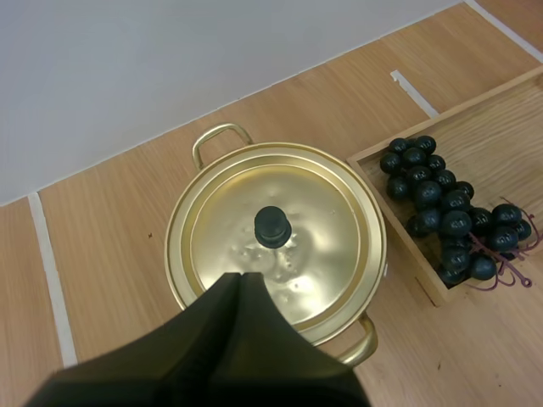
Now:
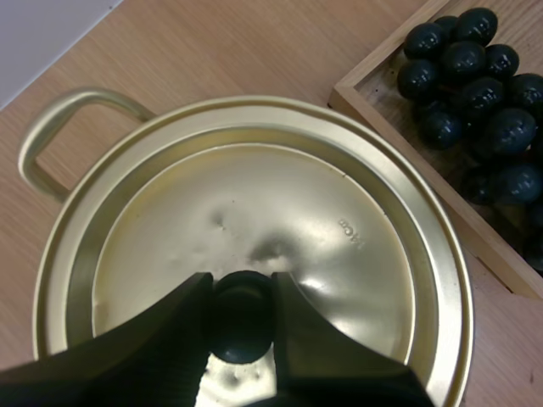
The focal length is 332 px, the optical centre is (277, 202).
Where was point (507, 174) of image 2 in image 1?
[424, 213]
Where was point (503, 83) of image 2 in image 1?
[433, 172]
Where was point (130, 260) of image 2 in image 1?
[221, 204]
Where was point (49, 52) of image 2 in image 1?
[200, 112]
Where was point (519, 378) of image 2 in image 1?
[430, 364]
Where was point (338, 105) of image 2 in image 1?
hidden
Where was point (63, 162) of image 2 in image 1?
[186, 167]
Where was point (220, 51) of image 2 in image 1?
[289, 131]
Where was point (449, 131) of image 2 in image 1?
[401, 190]
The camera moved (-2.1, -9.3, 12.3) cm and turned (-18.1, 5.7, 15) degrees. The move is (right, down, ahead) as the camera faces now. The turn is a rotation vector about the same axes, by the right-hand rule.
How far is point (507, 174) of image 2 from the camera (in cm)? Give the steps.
Same point in image 1: (424, 213)
Lens distortion: small
Without the rotation = (424, 213) rotated by (18.1, -5.7, -15) degrees = (377, 73)
Disparity in x = 377 − 507 = -130 px
Pixels from centre = 377 − 277 = 100 px
Depth = (focal length × move right − pixels from centre × move ahead) ÷ disparity = (332 × (-2.1) − 100 × 12.3) ÷ (-130) = (-697.2 − 1230) ÷ (-130) = -1927.2 ÷ (-130) = 14.8 cm
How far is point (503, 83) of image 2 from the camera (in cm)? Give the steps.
Same point in image 1: (433, 172)
Lens distortion: small
Without the rotation = (433, 172) rotated by (18.1, -5.7, -15) degrees = (380, 25)
Disparity in x = 380 − 503 = -123 px
Pixels from centre = 380 − 277 = 103 px
Depth = (focal length × move right − pixels from centre × move ahead) ÷ disparity = (332 × (-2.1) − 103 × 12.3) ÷ (-123) = (-697.2 − 1266.9) ÷ (-123) = -1964.1 ÷ (-123) = 16.0 cm
